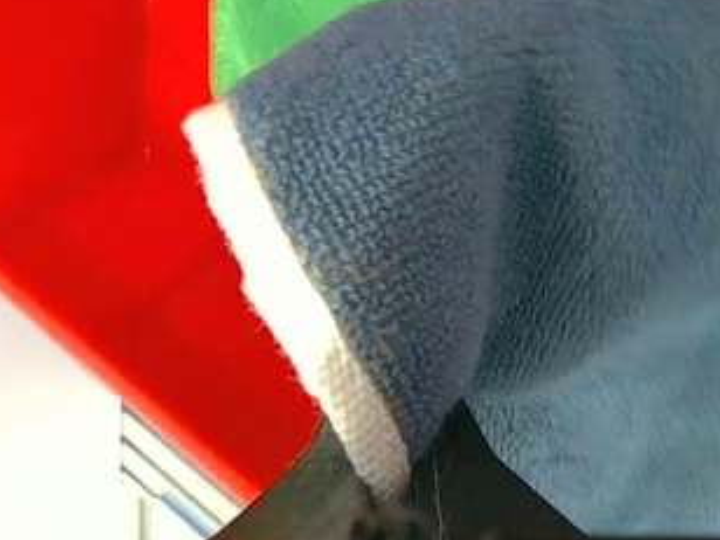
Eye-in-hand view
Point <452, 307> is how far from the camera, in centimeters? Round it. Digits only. 12
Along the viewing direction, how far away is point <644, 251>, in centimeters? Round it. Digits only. 14
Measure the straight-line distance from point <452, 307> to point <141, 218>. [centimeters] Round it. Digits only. 24
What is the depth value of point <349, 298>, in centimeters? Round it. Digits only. 11
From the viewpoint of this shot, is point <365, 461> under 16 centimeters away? yes
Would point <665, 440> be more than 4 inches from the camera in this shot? yes
